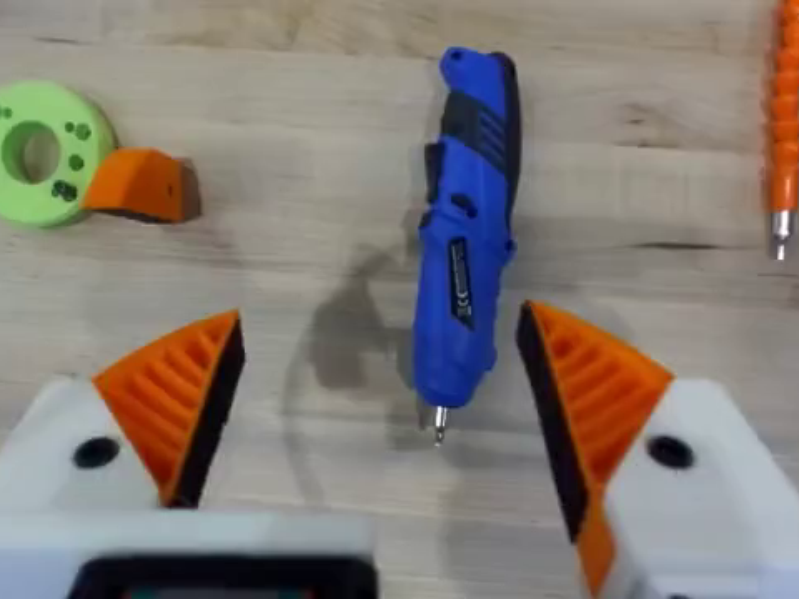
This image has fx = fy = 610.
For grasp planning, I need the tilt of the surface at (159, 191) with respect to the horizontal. 89°
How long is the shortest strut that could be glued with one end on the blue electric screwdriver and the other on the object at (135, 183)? 142 mm
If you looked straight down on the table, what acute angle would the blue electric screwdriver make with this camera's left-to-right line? 85°
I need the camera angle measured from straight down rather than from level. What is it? 2°
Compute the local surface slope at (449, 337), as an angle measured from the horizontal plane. 7°
